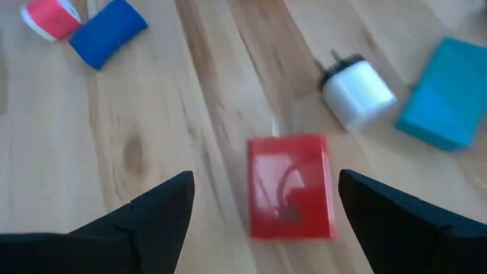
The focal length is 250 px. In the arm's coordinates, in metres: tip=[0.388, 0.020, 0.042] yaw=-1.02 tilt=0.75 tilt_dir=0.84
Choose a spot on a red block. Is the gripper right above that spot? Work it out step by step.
Red block: pixel (290, 185)
Going straight down, the gripper lands at: (280, 188)
Gap right in the picture ≈ 0.006 m
Gap up in the picture ≈ 0.001 m
Picture right, in the arm's axes = (cos(yaw), sin(yaw)) = (cos(-1.02), sin(-1.02)) = (0.523, -0.852)
Picture up, in the arm's axes = (-sin(yaw), cos(yaw)) = (0.852, 0.523)
Move = gap right · picture right + gap up · picture up = 0.006 · (0.523, -0.852) + 0.001 · (0.852, 0.523) = (0.004, -0.005) m
Goal = tip + move = (0.388, 0.020) + (0.004, -0.005) = (0.392, 0.015) m
Length of the move = √(0.004² + (-0.005)²) = 0.006 m
Lined up (within 0.02 m)? 0.006 < 0.02, so yes
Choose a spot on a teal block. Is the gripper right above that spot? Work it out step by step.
Teal block: pixel (447, 93)
Going straight down, the gripper lands at: (280, 188)
Gap right in the picture ≈ 0.097 m
Gap up in the picture ≈ 0.052 m
Picture right, in the arm's axes = (cos(yaw), sin(yaw)) = (cos(-1.02), sin(-1.02)) = (0.523, -0.852)
Picture up, in the arm's axes = (-sin(yaw), cos(yaw)) = (0.852, 0.523)
Move = gap right · picture right + gap up · picture up = 0.097 · (0.523, -0.852) + 0.052 · (0.852, 0.523) = (0.095, -0.055) m
Goal = tip + move = (0.388, 0.020) + (0.095, -0.055) = (0.483, -0.035) m
Length of the move = √(0.095² + (-0.055)²) = 0.110 m
Lined up (within 0.02 m)? 0.110 ≥ 0.02, so no
